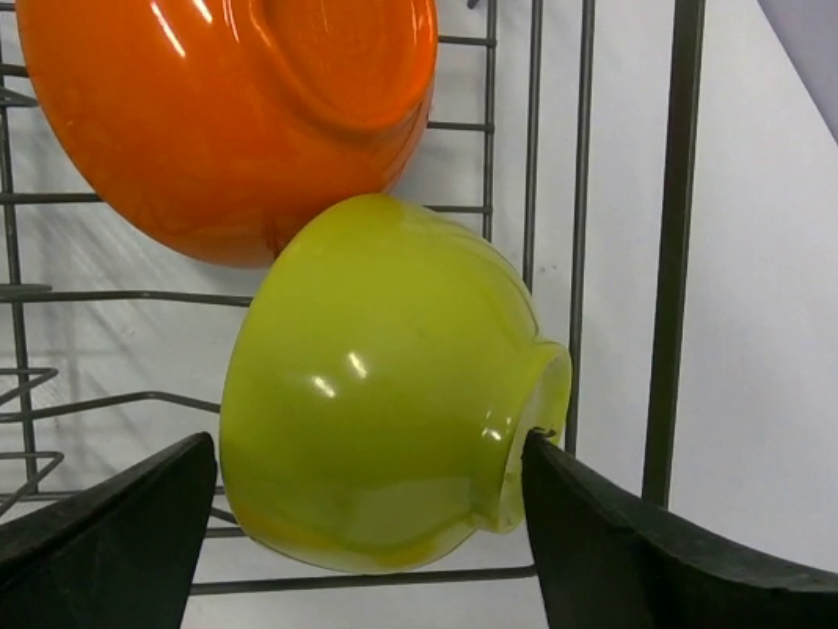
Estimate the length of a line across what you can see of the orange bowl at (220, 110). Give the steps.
Physical size ≈ 9.3 cm
Opposite edges: (54, 133), (421, 133)
Apparent size = 421 - 54 = 367 px
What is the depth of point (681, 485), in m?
0.29
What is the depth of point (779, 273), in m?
0.28
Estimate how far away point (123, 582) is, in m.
0.10
